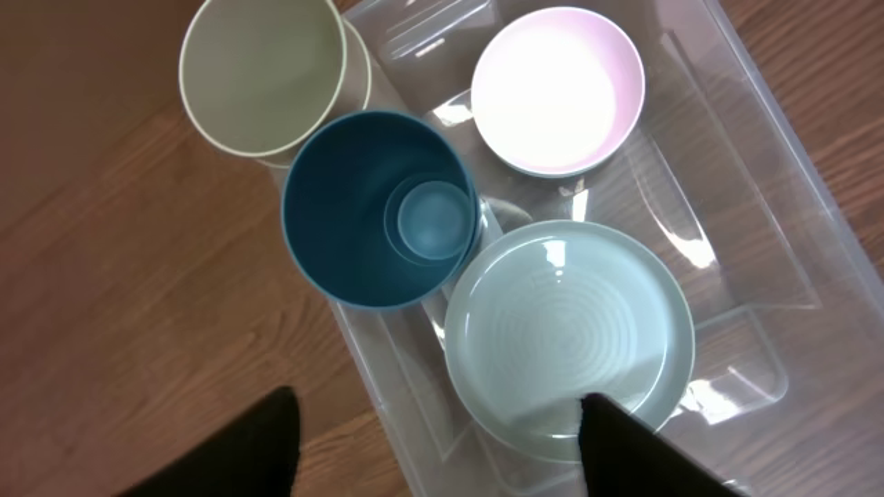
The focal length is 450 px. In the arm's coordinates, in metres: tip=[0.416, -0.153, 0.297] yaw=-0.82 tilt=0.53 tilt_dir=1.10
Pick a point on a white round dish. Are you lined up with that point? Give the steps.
White round dish: pixel (569, 326)
Spot straight below the gripper: (510, 305)
Offset right in the image ≈ 0.047 m
Offset up in the image ≈ -0.017 m
Image right, in the arm's axes = (cos(yaw), sin(yaw)) = (cos(-0.82), sin(-0.82)) = (0.682, -0.731)
Image up, in the arm's axes = (-sin(yaw), cos(yaw)) = (0.731, 0.682)
Move = offset right × image right + offset up × image up = 0.047 × (0.682, -0.731) + (-0.017) × (0.731, 0.682) = (0.020, -0.046) m
Goal = tip + move = (0.416, -0.153) + (0.020, -0.046) = (0.436, -0.199) m
Length of the move = √(0.020² + (-0.046)²) = 0.050 m
Lined up (within 0.02 m)? 0.050 ≥ 0.02, so no
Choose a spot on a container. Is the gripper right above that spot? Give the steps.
Container: pixel (707, 187)
Spot straight below the gripper: (510, 305)
Offset right in the image ≈ 0.157 m
Offset up in the image ≈ 0.097 m
Image right, in the arm's axes = (cos(yaw), sin(yaw)) = (cos(-0.82), sin(-0.82)) = (0.682, -0.731)
Image up, in the arm's axes = (-sin(yaw), cos(yaw)) = (0.731, 0.682)
Move = offset right × image right + offset up × image up = 0.157 × (0.682, -0.731) + 0.097 × (0.731, 0.682) = (0.178, -0.049) m
Goal = tip + move = (0.416, -0.153) + (0.178, -0.049) = (0.594, -0.202) m
Length of the move = √(0.178² + (-0.049)²) = 0.185 m
Lined up (within 0.02 m)? 0.185 ≥ 0.02, so no
